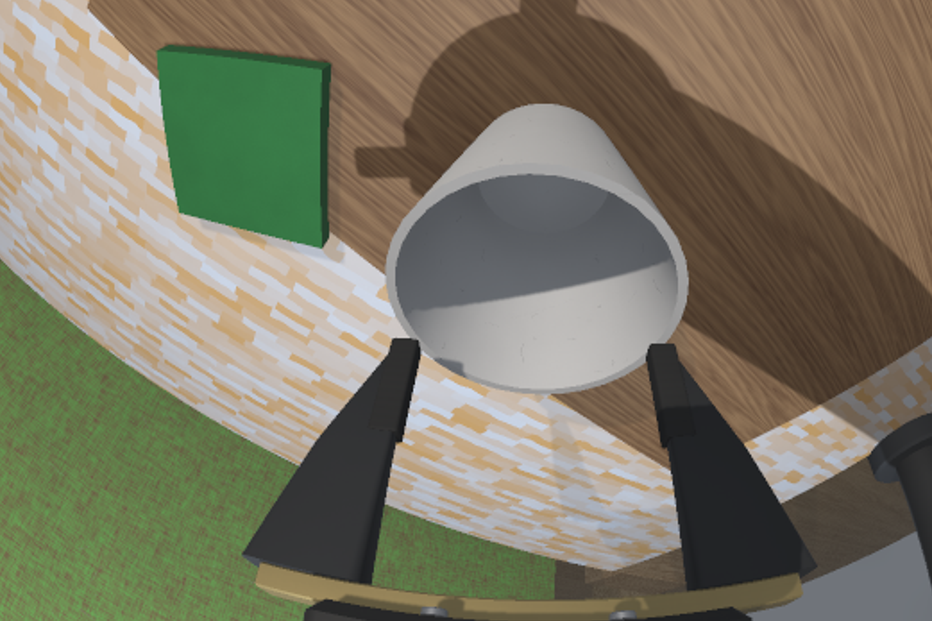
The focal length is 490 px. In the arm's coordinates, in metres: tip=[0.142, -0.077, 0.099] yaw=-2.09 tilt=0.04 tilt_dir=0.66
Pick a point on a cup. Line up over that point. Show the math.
Cup: pixel (537, 260)
Going straight down, the gripper lands at: (544, 194)
Offset right in the picture ≈ -0.002 m
Offset up in the picture ≈ -0.023 m
Picture right, in the arm's axes = (cos(yaw), sin(yaw)) = (cos(-2.09), sin(-2.09)) = (-0.496, -0.868)
Picture up, in the arm's axes = (-sin(yaw), cos(yaw)) = (0.868, -0.496)
Move = offset right × picture right + offset up × picture up = -0.002 × (-0.496, -0.868) + (-0.023) × (0.868, -0.496) = (-0.019, 0.013) m
New position = tip + move = (0.142, -0.077) + (-0.019, 0.013) = (0.123, -0.064) m
Distance to move = √((-0.019)² + 0.013²) = 0.023 m
Lined up before the move (within 0.02 m)? 0.023 ≥ 0.02, so no
